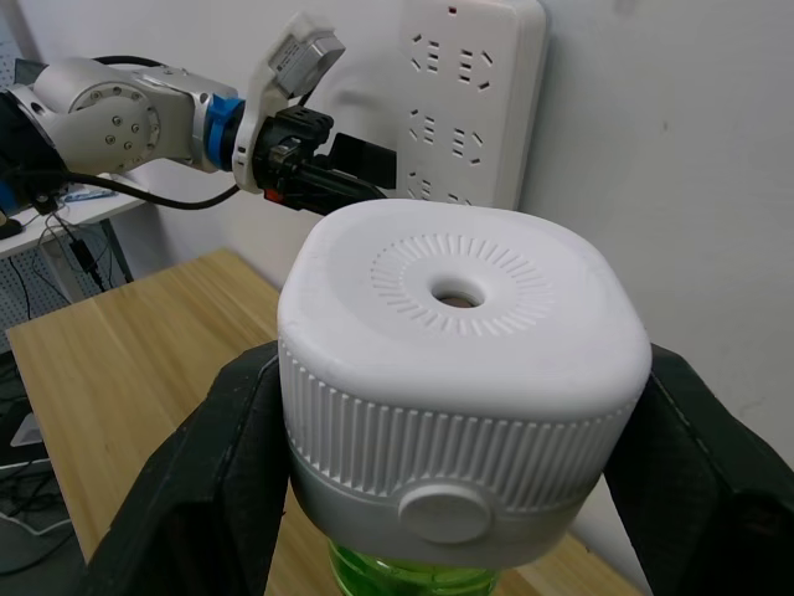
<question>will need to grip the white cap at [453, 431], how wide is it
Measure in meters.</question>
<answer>The breadth of the white cap at [453, 431] is about 0.048 m.</answer>
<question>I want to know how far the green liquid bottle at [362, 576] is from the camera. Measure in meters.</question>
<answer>Measured from the camera, the green liquid bottle at [362, 576] is 0.091 m away.</answer>
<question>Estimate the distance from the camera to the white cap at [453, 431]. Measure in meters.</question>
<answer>The white cap at [453, 431] has a depth from the camera of 0.061 m.</answer>
